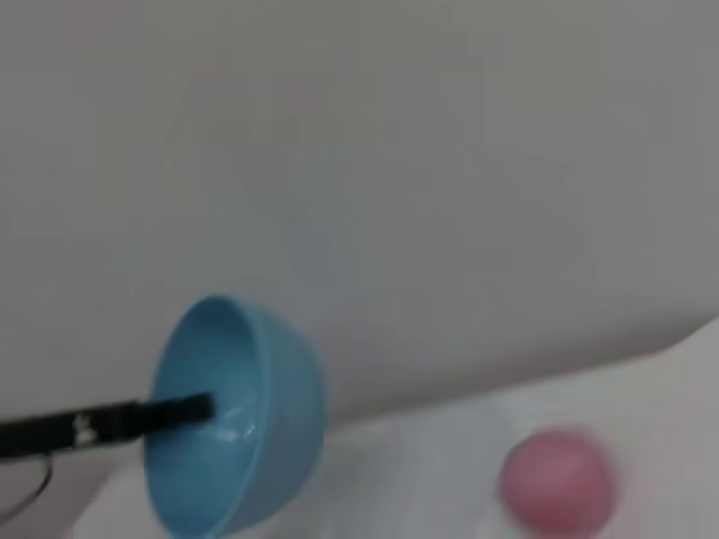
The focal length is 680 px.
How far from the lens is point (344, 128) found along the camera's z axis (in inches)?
17.61

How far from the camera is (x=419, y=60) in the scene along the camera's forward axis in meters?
0.404

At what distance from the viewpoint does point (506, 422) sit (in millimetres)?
489

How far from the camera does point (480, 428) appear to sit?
50.0 centimetres

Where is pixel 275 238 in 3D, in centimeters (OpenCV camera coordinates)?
(-7.1, -2.5, 52.8)

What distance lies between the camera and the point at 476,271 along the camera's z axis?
49.0cm

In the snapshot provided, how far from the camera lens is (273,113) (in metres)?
0.457

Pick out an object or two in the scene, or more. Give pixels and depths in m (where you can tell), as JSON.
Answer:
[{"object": "pink round fruit", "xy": [558, 482], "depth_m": 0.375}, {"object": "bowl", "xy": [242, 417]}]

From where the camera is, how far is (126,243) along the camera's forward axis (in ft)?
1.918

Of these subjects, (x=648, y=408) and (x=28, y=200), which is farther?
(x=28, y=200)

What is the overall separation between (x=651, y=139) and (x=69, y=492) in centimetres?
90.0

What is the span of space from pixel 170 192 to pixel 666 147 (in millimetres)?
352

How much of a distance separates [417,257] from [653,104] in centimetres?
18.9

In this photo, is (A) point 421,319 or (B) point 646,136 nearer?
(B) point 646,136

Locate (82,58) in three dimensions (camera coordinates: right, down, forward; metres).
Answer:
(-0.197, -0.147, 0.475)

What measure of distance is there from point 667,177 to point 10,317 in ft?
2.083

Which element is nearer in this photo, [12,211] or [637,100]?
[637,100]

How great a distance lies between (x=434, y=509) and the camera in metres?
0.463
